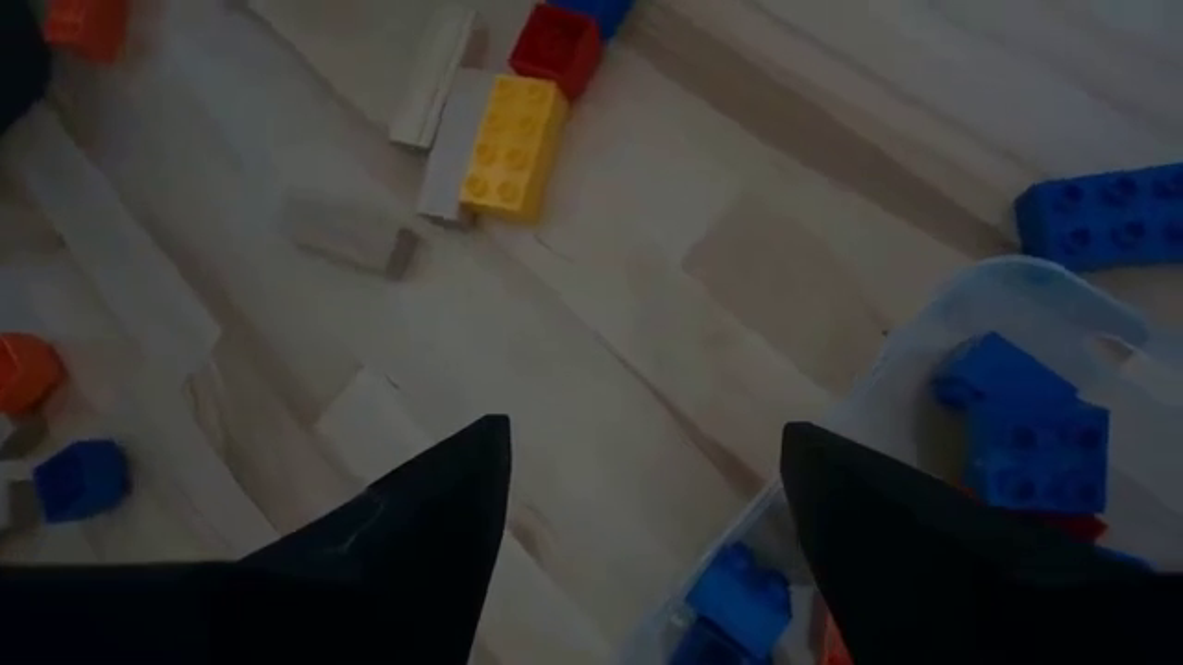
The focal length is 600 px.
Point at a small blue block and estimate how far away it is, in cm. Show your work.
Location: (80, 479)
Edges: (70, 443), (94, 513)
Size in the image = sqrt((94 - 70)**2 + (513 - 443)**2) = 74 px
Real size ~ 3.8 cm
Depth = focal length * real size / size in the image = 600 * 3.8 / 74 = 30.8 cm
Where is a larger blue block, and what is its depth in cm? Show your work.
Location: (1098, 222)
Edges: (1097, 176), (1107, 266)
Size in the image = sqrt((1107 - 1097)**2 + (266 - 176)**2) = 91 px
Real size ~ 3.3 cm
Depth = focal length * real size / size in the image = 600 * 3.3 / 91 = 21.8 cm
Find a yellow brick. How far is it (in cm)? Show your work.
Location: (514, 146)
Edges: (497, 215), (534, 79)
Size in the image = sqrt((534 - 497)**2 + (215 - 79)**2) = 141 px
Real size ~ 6.5 cm
Depth = focal length * real size / size in the image = 600 * 6.5 / 141 = 27.7 cm
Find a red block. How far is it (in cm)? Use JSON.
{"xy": [557, 54], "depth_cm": 27.3}
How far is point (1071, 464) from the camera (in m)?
0.177
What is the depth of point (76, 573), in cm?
3.5
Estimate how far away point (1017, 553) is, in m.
0.060
